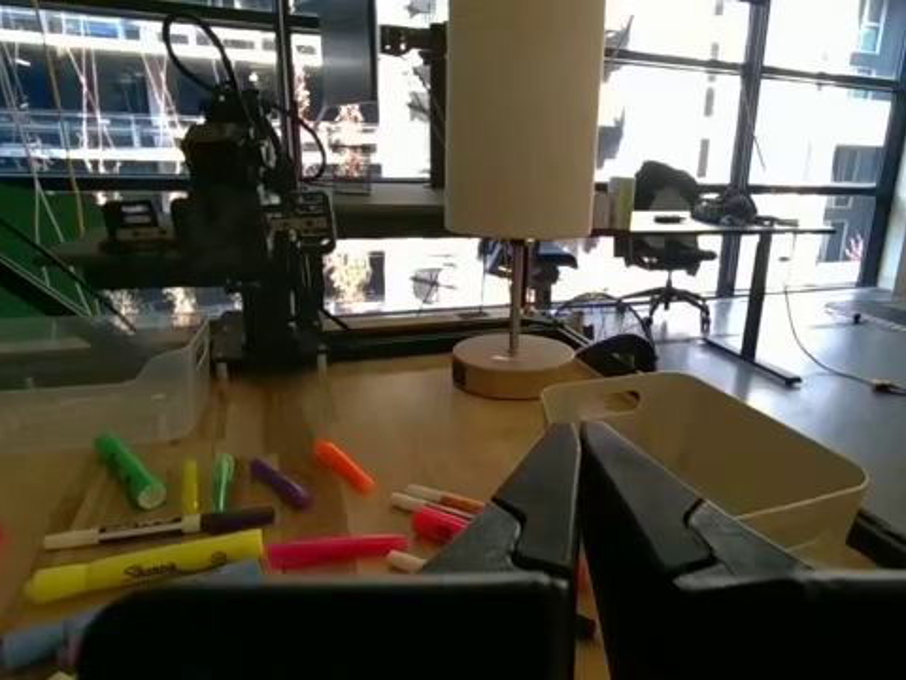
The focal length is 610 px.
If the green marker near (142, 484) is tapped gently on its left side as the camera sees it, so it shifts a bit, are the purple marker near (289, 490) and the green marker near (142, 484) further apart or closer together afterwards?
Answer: Closer together
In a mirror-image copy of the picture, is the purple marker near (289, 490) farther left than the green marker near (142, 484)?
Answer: Yes
